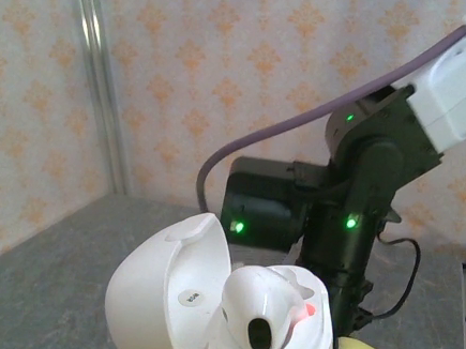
- If this photo were mirrored top-to-bottom, would the lid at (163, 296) appear on the right or left of the white earbud at (261, 302)?
- Left.
- If I drag the lid straight toward the white earbud at (261, 302), which way does it move in the image, left or right?
- Right.
